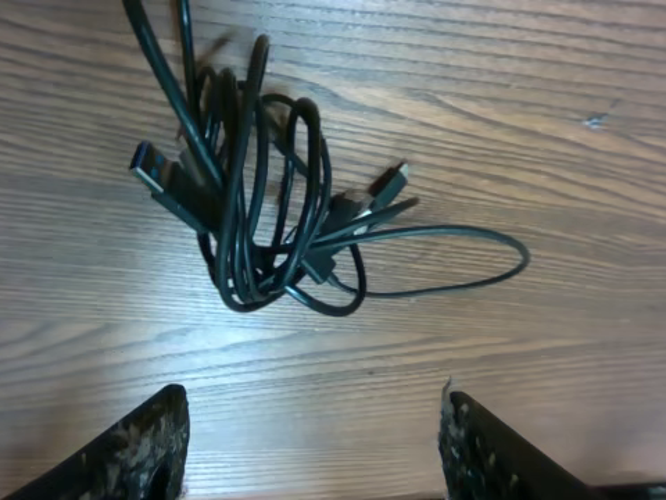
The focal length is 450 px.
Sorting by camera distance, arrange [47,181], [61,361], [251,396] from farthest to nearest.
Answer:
1. [251,396]
2. [61,361]
3. [47,181]

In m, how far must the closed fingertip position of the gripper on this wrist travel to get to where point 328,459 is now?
0.318

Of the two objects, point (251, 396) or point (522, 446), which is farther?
point (251, 396)

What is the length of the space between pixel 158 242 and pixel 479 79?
0.197 metres

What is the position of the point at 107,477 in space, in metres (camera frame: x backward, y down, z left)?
(-0.060, 0.031, 0.031)

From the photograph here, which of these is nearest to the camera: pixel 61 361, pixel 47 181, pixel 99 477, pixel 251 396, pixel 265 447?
pixel 99 477

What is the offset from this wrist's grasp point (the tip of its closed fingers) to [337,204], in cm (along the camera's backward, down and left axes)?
(-16.6, -6.0, -0.6)

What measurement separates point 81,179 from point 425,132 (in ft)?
0.604

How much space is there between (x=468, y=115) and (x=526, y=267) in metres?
0.125

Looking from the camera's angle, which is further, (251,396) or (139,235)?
(251,396)

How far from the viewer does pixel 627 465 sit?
1.637 feet

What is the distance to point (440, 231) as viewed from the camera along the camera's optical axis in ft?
0.941

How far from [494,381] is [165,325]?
264 millimetres

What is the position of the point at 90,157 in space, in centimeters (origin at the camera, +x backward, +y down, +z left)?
(-22.0, -4.6, 12.0)

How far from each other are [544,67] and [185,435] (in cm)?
25.7

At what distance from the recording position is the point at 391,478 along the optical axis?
0.413 meters

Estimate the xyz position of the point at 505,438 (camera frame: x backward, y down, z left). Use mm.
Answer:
(-72, 30, -27)

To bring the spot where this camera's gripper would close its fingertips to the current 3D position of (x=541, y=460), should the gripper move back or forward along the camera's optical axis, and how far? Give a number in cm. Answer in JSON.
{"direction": "back", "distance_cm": 2.9}

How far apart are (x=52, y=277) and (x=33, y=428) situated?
0.124 m

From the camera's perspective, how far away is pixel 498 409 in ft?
1.301

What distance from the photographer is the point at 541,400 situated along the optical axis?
0.404 meters

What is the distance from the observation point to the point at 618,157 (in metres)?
0.291

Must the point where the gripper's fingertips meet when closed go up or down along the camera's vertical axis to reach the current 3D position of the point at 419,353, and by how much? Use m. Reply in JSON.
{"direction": "down", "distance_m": 0.044}

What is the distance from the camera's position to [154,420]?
7.5 cm

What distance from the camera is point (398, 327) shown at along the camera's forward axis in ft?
1.055

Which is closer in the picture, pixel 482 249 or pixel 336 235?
pixel 336 235

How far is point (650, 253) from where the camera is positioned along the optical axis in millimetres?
341
